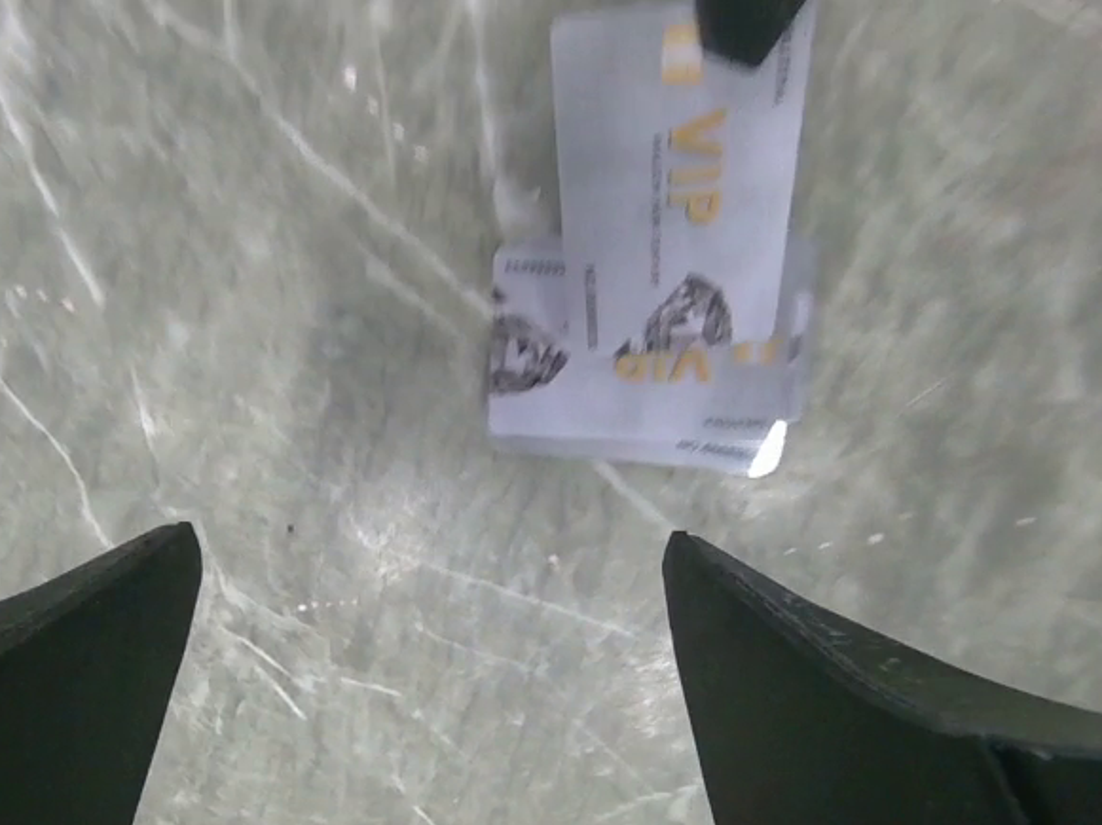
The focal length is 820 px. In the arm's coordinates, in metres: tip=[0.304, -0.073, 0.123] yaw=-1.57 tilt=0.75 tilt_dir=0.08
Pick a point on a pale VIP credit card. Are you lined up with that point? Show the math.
Pale VIP credit card: at (674, 118)
Spot straight below the gripper: (470, 461)
Gap right in the picture ~ 0.056 m
Gap up in the picture ~ 0.099 m
Picture right, in the arm's axes = (cos(yaw), sin(yaw)) = (cos(-1.57), sin(-1.57)) = (0.001, -1.000)
Picture up, in the arm's axes = (-sin(yaw), cos(yaw)) = (1.000, 0.001)
Move = gap right * picture right + gap up * picture up = 0.056 * (0.001, -1.000) + 0.099 * (1.000, 0.001) = (0.099, -0.056) m
Goal = tip + move = (0.304, -0.073) + (0.099, -0.056) = (0.403, -0.129) m
Distance to move = sqrt(0.099**2 + (-0.056)**2) = 0.114 m
Lined up (within 0.02 m)? 0.114 >= 0.02, so no
